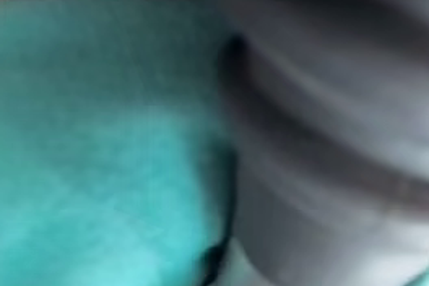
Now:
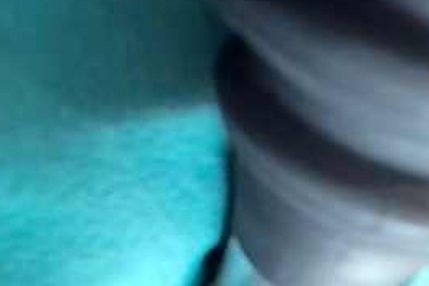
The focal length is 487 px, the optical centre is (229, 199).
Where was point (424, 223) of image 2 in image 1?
on the gripper
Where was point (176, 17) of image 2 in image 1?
moved
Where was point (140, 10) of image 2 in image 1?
moved
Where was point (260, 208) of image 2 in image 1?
on the gripper
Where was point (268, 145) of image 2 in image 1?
on the gripper
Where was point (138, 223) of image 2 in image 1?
moved
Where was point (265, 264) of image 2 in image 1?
on the gripper
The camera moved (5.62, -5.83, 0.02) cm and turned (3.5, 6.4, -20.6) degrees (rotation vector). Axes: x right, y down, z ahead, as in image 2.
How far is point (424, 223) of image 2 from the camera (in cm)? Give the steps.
In image 1: it moves with the camera, so can't triangulate
Depth by eye ≈ 6.5 cm
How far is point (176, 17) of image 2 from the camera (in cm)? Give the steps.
In image 1: it moved, so can't triangulate
Depth by eye ≈ 7.4 cm
